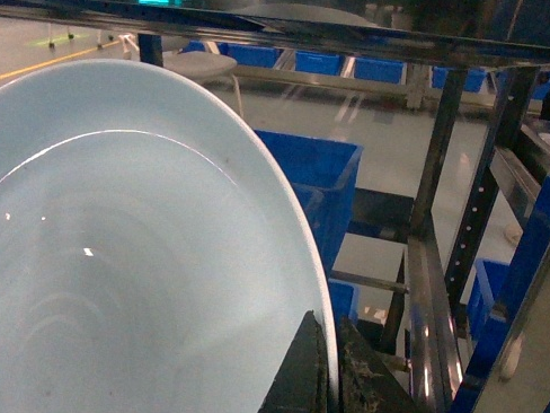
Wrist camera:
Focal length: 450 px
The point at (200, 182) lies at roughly thirteen centimetres from the camera.
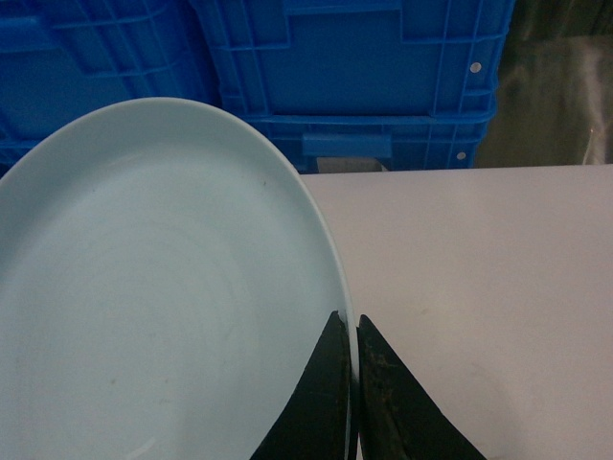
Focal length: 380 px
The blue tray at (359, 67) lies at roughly thirty-nine centimetres from the camera.
